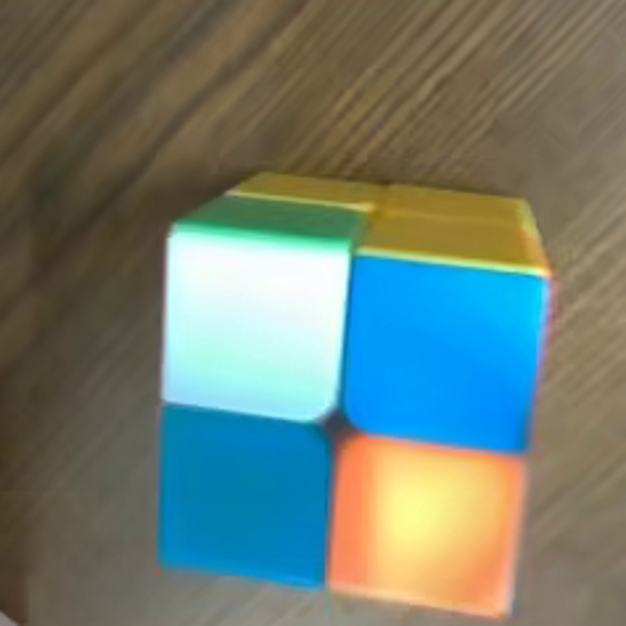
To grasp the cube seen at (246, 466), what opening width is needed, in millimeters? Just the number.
23
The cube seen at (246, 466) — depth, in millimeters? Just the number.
115
